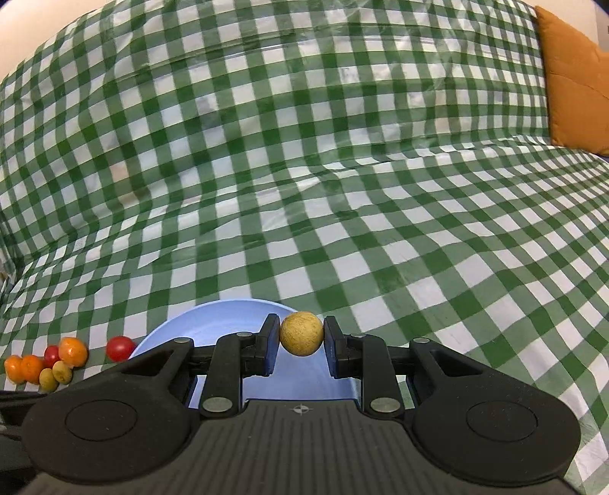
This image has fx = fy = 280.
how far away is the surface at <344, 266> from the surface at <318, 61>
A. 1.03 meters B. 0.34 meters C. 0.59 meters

B

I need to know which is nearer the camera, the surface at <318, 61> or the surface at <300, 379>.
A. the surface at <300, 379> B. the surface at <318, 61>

A

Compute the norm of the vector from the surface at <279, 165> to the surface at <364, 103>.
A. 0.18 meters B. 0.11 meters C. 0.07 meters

A

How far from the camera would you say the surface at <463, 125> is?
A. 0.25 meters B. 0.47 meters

B

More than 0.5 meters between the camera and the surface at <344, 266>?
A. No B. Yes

A

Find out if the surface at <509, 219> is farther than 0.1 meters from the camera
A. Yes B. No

A

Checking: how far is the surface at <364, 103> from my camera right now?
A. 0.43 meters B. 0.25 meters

A

